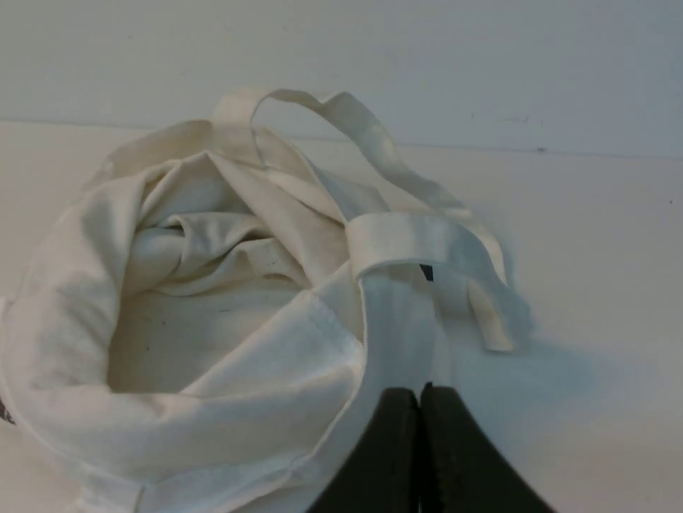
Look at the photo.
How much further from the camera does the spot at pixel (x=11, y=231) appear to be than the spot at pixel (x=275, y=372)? Approximately 18.2 cm
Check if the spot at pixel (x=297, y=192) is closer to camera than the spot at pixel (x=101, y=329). No
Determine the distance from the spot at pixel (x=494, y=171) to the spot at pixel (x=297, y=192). Approximately 23.2 cm
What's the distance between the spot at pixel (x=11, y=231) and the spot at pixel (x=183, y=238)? Approximately 16.0 cm
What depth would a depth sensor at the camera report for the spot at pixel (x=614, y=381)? Approximately 32.8 cm
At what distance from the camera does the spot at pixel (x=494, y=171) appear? Approximately 51.7 cm
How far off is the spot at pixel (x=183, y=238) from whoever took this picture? Approximately 32.9 cm
